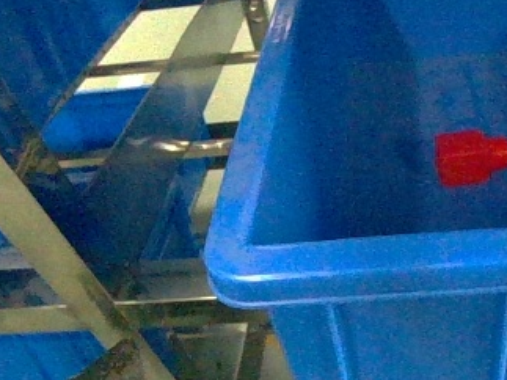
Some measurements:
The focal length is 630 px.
The horizontal offset in the image from the tool tip to the red block is 3 inches to the right.
The forward distance from the fingertips along the gripper's axis to the red block is 15 inches.
